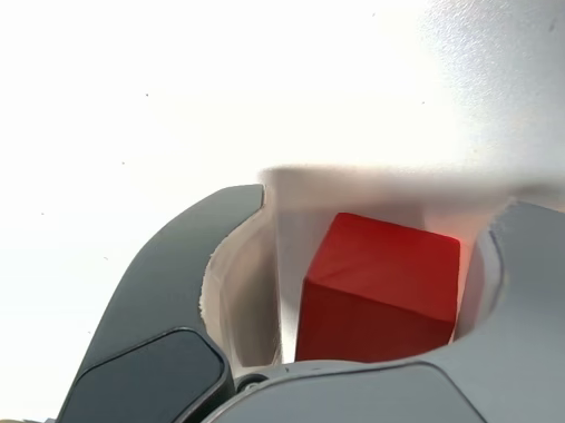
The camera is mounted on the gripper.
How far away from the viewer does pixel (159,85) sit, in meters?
0.147 meters

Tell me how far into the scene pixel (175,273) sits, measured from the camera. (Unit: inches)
3.3 inches

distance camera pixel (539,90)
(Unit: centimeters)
11.2 centimeters

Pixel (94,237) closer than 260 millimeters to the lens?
Yes

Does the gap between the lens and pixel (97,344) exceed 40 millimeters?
Yes

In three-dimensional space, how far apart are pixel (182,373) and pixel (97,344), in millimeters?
17 millimeters

